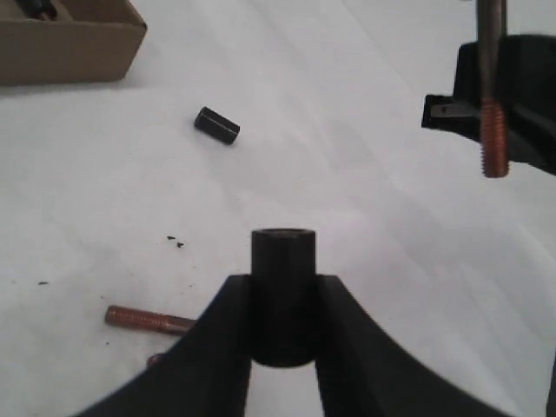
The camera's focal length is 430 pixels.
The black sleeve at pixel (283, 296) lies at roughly 0.10 m from the camera.
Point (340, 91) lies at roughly 0.58 m from the camera.
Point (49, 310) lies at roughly 0.20 m from the camera.
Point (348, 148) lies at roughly 0.49 m from the camera.
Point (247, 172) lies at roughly 0.35 m from the camera.
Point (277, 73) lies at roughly 0.50 m from the camera.
